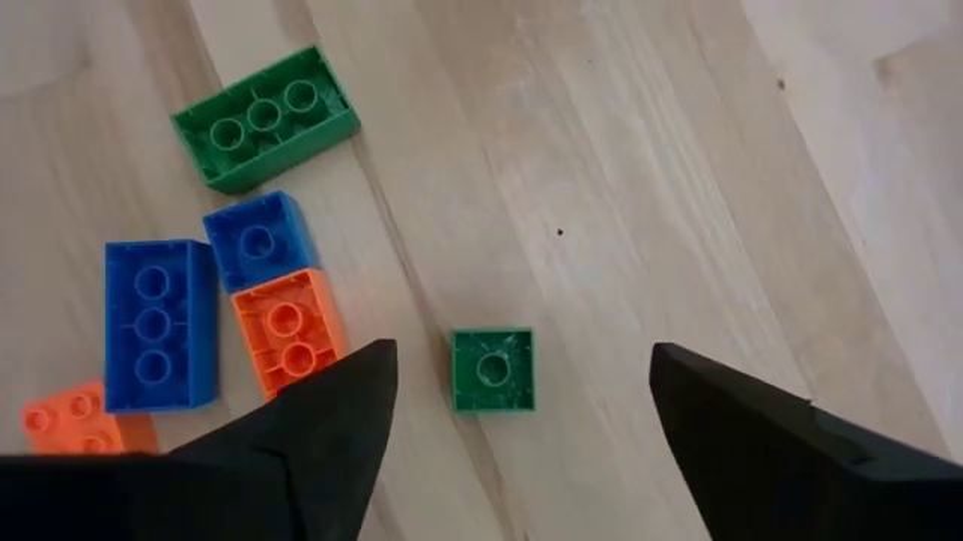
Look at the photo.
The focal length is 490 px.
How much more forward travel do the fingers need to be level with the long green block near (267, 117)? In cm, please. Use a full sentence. Projected onto the approach axis, the distance from the fingertips to the long green block near (267, 117) comes to 11.1 centimeters.
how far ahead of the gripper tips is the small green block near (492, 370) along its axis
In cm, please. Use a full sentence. Moving straight along its axis, the tool tip reaches the level of the small green block near (492, 370) after 7.0 centimeters.
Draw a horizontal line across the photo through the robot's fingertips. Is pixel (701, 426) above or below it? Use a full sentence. In the photo, pixel (701, 426) is below the robot's fingertips.
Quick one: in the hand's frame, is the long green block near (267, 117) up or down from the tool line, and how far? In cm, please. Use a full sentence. The gripper's vertical error to the long green block near (267, 117), expressed in its own frame, is 4.6 centimeters up.
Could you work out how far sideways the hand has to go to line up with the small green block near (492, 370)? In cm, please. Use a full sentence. The lateral shift required before the jaws line up with the small green block near (492, 370) is 0.7 centimeters left.
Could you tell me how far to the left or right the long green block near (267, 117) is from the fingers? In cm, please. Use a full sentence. The lateral offset of the long green block near (267, 117) from the gripper fingertips is 10.0 centimeters left.
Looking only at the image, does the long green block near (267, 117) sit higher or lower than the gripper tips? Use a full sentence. The long green block near (267, 117) is higher in the image.
